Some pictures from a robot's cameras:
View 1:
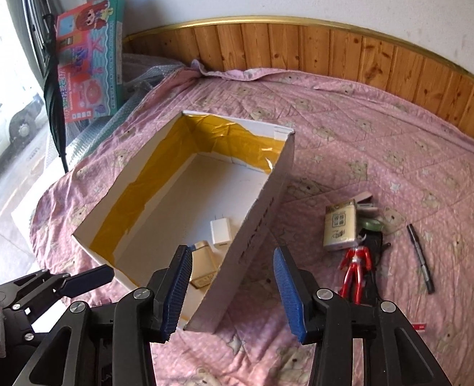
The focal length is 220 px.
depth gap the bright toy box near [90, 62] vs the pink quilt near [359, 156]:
153 mm.
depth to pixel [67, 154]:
626 mm.
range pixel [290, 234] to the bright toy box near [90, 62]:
848 mm.
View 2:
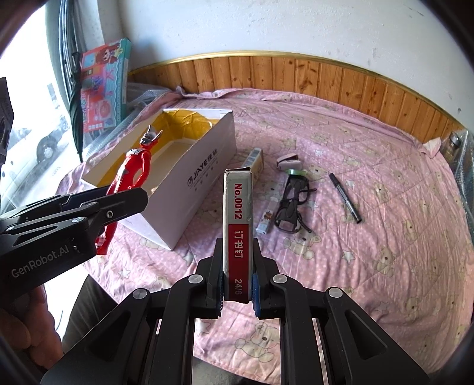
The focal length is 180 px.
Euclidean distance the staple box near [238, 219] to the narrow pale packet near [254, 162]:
292 mm.
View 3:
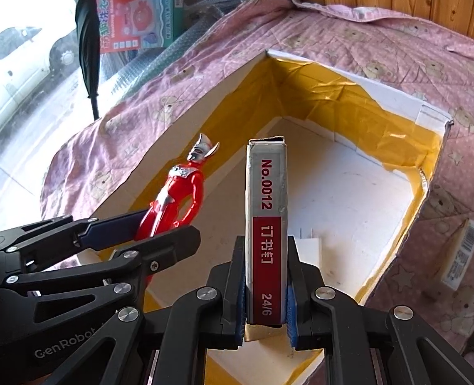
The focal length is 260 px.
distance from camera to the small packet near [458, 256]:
164 mm.
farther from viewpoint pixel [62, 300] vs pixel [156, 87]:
Pixel [156, 87].
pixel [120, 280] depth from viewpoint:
97 mm.
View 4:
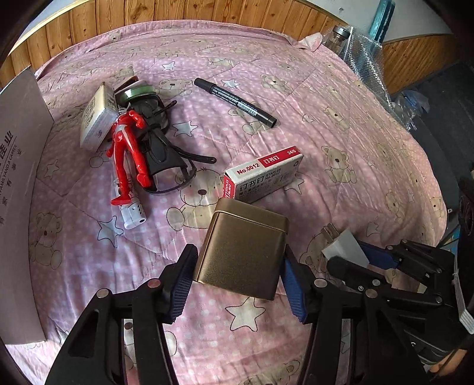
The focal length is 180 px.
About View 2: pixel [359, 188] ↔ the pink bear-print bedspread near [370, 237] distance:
133 mm.
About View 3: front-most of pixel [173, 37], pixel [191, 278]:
Pixel [191, 278].
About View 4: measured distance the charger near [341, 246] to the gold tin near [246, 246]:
91 mm.
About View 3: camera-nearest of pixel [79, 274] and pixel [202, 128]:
Pixel [79, 274].
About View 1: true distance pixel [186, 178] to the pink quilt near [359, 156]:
373 mm.
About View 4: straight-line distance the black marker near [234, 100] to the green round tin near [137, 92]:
123 mm.
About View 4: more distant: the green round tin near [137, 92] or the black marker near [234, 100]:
The black marker.
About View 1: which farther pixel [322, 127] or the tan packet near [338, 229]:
Pixel [322, 127].
